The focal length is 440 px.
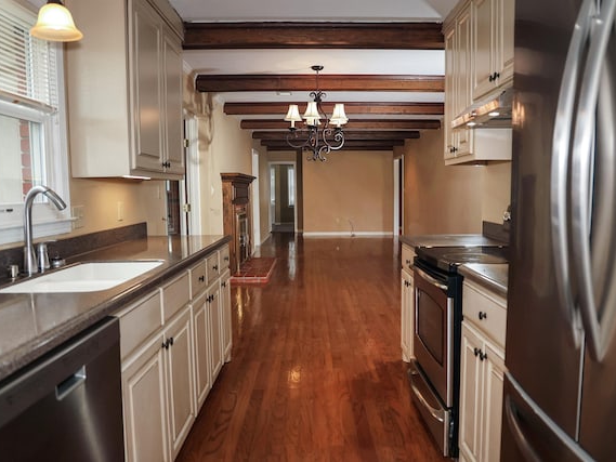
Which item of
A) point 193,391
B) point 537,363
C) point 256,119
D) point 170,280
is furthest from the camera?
point 256,119

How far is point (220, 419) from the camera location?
2.40 m

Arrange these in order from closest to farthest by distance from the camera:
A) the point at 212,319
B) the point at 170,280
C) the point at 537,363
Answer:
1. the point at 537,363
2. the point at 170,280
3. the point at 212,319

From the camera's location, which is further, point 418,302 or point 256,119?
point 256,119

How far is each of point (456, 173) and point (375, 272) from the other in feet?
6.46

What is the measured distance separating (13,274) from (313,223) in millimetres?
10061

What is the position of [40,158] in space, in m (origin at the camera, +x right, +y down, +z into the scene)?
(-1.28, -0.35, 2.12)

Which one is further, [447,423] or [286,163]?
[286,163]

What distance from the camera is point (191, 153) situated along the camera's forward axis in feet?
16.8

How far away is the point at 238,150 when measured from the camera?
7.49 metres

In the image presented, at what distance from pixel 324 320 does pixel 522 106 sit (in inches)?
126

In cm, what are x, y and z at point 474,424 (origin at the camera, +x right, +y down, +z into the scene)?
(67, 78, 175)

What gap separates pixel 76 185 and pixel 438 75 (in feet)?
12.9

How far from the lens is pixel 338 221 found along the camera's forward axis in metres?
11.7

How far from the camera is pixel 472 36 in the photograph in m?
2.55

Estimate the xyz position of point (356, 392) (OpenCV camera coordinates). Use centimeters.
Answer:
(30, 99, 269)

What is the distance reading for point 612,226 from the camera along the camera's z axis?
2.63ft

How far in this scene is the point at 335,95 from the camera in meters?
5.99

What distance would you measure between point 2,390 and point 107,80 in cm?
179

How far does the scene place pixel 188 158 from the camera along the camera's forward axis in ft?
16.9

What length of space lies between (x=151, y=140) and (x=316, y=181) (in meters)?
9.15

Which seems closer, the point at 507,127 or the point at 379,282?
the point at 507,127

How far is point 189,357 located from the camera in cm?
216
